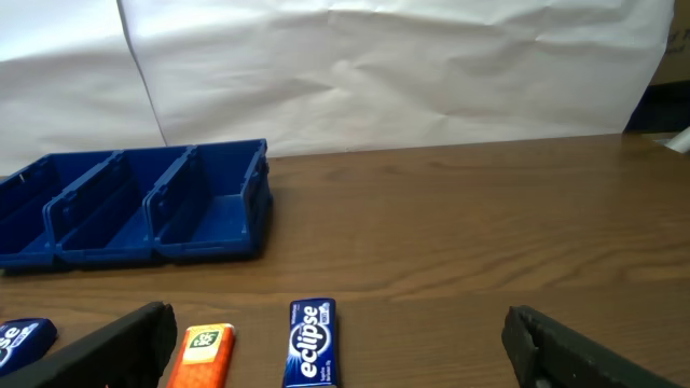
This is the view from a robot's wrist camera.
1. In the camera image, which way should you not move to go from the blue packet located at (29,333) toward the blue pack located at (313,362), right or left?
left
2. If the frame were rotated by two half-turns, where would the blue pack sit relative to the blue packet located at (29,333), left or right?
right
3. To find the orange box located at (199,372) in a copy of this photo rotated 180 degrees, should you look on the left or right?
right
4. With pixel columns counted from the left edge, is the centre column minus the orange box located at (199,372)'s column positive or negative?
positive
